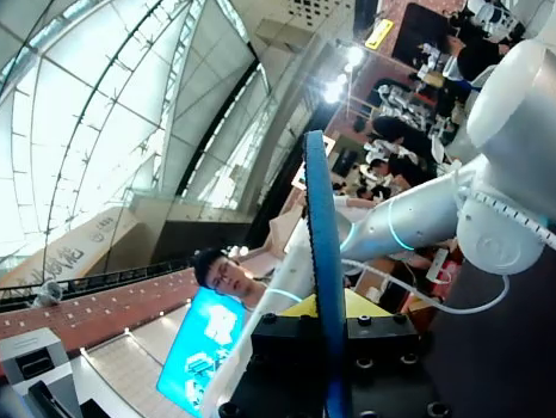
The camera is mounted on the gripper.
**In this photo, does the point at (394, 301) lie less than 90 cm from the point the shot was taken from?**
Nope.

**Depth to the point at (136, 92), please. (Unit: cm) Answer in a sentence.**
The distance between the lens and the point at (136, 92) is 354.8 cm.

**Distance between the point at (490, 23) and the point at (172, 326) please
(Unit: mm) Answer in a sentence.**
The estimated distance from the point at (172, 326) to the point at (490, 23) is 6463 mm.

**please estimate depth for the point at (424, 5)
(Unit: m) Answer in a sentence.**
From the viewpoint of this photo, the point at (424, 5) is 3.743 m away.

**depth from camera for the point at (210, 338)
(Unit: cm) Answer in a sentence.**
The point at (210, 338) is at a depth of 143.2 cm.

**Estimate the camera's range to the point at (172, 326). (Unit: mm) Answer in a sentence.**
The estimated depth of the point at (172, 326) from the camera is 3050 mm.

